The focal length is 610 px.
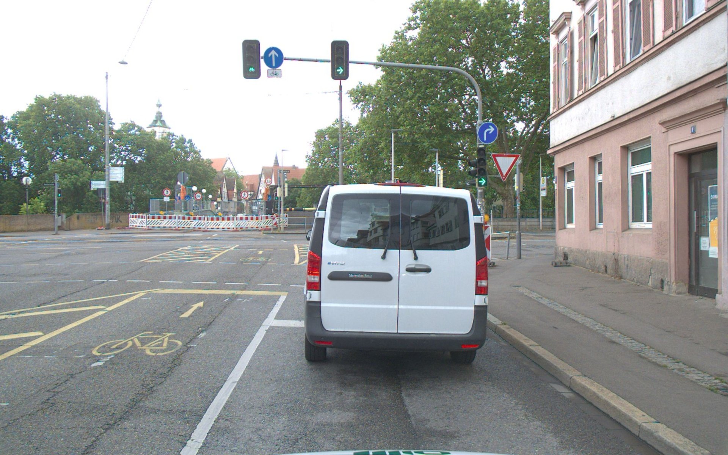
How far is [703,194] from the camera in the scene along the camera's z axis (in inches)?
451

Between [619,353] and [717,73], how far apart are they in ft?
17.9

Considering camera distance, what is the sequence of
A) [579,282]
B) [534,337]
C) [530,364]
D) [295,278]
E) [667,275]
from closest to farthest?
[530,364], [534,337], [667,275], [579,282], [295,278]

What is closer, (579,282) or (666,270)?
(666,270)

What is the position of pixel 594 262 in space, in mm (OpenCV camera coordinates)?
(5825, 952, 15885)

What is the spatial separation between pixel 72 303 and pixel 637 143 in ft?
38.7

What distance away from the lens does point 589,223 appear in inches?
645

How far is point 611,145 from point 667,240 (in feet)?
11.7

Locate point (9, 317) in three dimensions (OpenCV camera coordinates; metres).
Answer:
(-5.27, 1.30, 8.96)

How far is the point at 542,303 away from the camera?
34.9 ft

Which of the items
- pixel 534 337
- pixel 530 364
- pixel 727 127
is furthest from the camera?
pixel 727 127

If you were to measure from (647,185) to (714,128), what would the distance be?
10.2 ft

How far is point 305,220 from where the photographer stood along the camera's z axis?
158 feet

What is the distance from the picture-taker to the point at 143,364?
635cm

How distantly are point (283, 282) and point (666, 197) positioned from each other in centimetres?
807

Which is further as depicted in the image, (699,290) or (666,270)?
(666,270)

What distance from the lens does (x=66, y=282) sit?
13077mm

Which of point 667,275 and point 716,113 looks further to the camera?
point 667,275

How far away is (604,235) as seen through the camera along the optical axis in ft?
50.1

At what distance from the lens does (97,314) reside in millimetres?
9198

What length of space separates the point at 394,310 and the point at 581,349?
257 centimetres

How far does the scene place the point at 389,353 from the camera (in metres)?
5.83

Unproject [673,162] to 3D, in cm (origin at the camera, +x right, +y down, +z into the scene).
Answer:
(573, -110, 1156)
